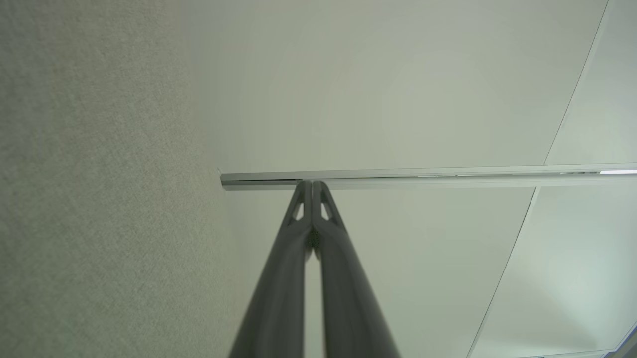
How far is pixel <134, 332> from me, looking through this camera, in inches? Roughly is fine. The depth is 8 inches.
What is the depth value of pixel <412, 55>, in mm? It's 604 millimetres away.
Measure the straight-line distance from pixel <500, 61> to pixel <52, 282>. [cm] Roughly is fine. That's roughly 86 centimetres.
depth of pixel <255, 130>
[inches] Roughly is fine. 27 inches, roughly.
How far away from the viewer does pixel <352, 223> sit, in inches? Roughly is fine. 32 inches from the camera.
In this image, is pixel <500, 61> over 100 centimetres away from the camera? nope
